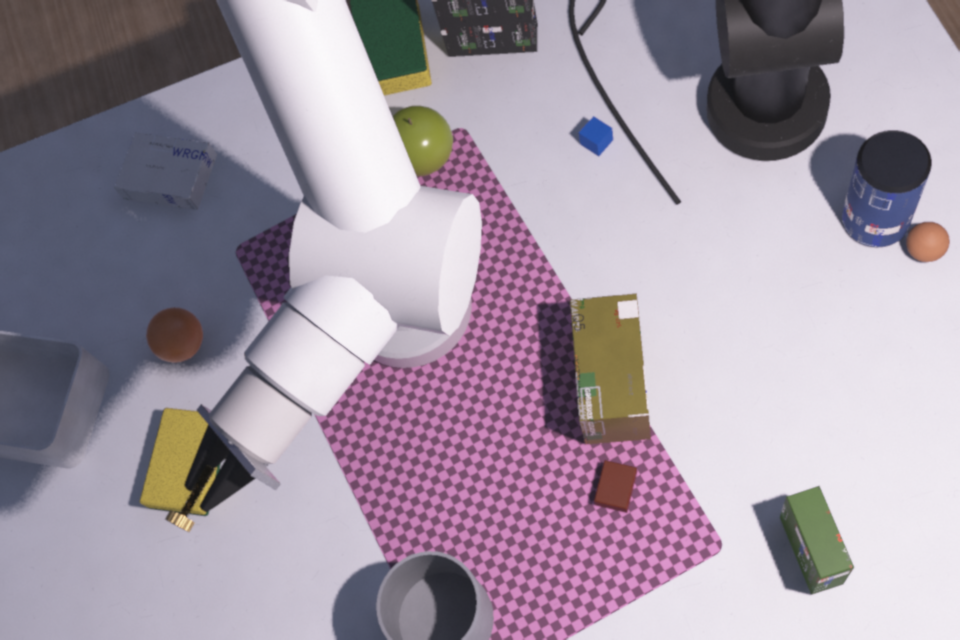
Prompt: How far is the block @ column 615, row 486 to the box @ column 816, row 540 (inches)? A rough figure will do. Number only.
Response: 8

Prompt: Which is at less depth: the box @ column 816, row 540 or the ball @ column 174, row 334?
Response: box

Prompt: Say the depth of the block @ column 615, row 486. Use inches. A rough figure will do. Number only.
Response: 46

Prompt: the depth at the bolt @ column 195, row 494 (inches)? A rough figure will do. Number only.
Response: 34

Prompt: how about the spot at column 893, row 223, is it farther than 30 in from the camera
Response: Yes

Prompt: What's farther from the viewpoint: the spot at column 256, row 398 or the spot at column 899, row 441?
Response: spot at column 899, row 441

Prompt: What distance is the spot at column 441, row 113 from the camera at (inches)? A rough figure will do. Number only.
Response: 54

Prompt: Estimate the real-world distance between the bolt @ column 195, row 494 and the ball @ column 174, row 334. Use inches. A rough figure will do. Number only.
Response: 17

